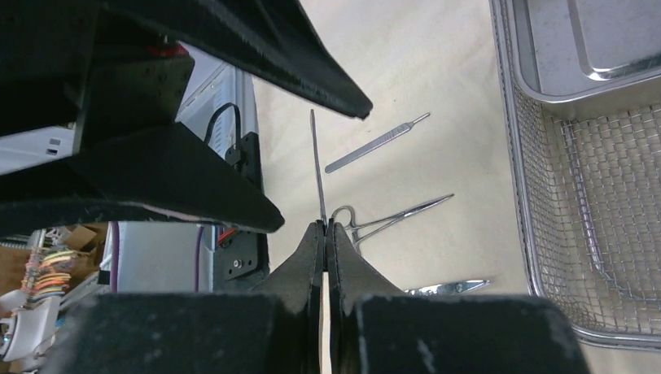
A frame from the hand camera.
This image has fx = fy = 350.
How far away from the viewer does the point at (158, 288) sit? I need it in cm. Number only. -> 57.0
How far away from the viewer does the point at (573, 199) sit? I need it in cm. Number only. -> 22.1
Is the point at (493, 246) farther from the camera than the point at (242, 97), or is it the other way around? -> point at (242, 97)
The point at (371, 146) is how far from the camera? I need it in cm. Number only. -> 34.7
